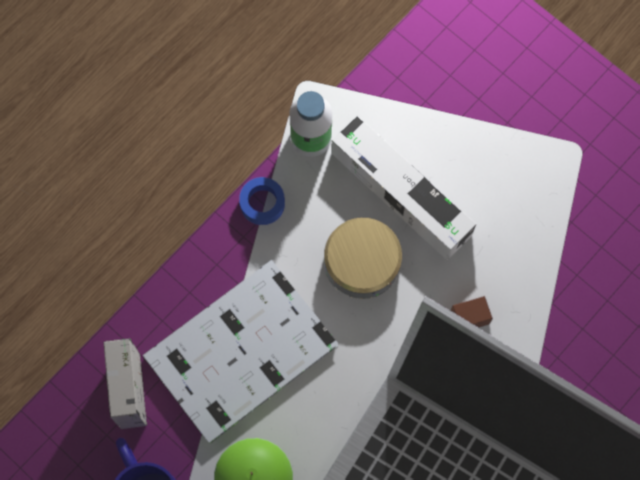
Prompt: Guess how far the mug at [139, 469] is from the lens.
A) 246 centimetres
B) 140 centimetres
C) 433 centimetres
Response: B

Prompt: Order the block at [474, 311] and the spot at pixel [102, 306] by distance to the camera: which is closest?
A) the spot at pixel [102, 306]
B) the block at [474, 311]
Response: B

Prompt: Check: the book at [240, 351] nearer than 70 centimetres to camera?
A) Yes
B) No
Response: B

Prompt: Work out how far the spot at pixel [301, 448] is from the camera's viewpoint.
A) 344 centimetres
B) 529 centimetres
C) 224 centimetres
D) 146 centimetres
Response: D

Prompt: depth check: the spot at pixel [130, 286] vs the spot at pixel [597, 446], which is farther
A) the spot at pixel [130, 286]
B) the spot at pixel [597, 446]
Response: A

Prompt: Depth to the spot at pixel [323, 175], please.
A) 73 centimetres
B) 106 centimetres
C) 225 centimetres
D) 154 centimetres
Response: D

Prompt: Estimate how far from the lens the spot at pixel [612, 247] is.
A) 586 centimetres
B) 77 centimetres
C) 298 centimetres
D) 152 centimetres
Response: D

